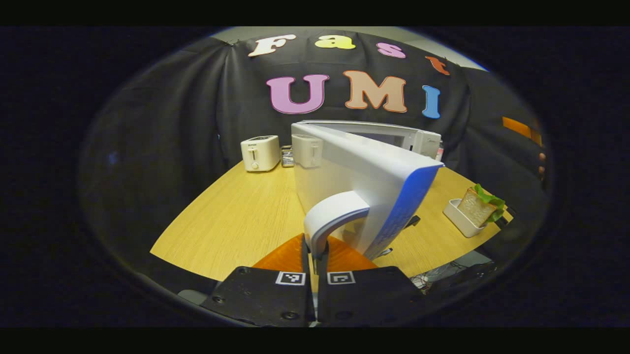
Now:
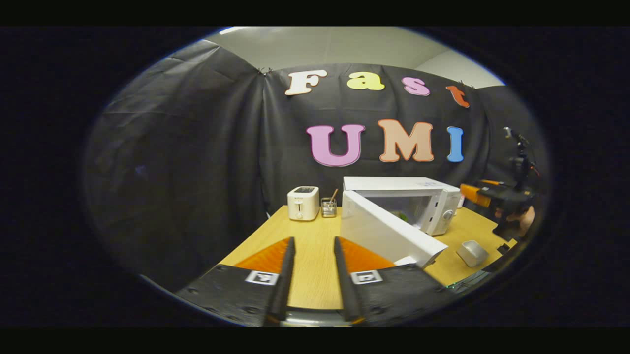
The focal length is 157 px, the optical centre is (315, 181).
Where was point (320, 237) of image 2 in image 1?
[276, 187]
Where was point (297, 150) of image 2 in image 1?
[256, 102]
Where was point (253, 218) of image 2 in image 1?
[211, 175]
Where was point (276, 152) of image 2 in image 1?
[234, 106]
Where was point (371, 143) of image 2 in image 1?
[336, 91]
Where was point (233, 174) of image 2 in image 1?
[189, 132]
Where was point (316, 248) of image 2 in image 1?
[270, 198]
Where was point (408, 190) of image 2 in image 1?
[372, 129]
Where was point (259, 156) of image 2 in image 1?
[217, 112]
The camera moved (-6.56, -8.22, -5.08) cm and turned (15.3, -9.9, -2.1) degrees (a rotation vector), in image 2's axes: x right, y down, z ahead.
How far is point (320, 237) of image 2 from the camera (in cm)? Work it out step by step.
In image 1: (276, 187)
Lens distortion: too large to triangulate
Depth by eye ≈ 56.1 cm
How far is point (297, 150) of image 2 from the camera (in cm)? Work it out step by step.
In image 1: (256, 102)
Lens distortion: too large to triangulate
Depth by eye ≈ 88.2 cm
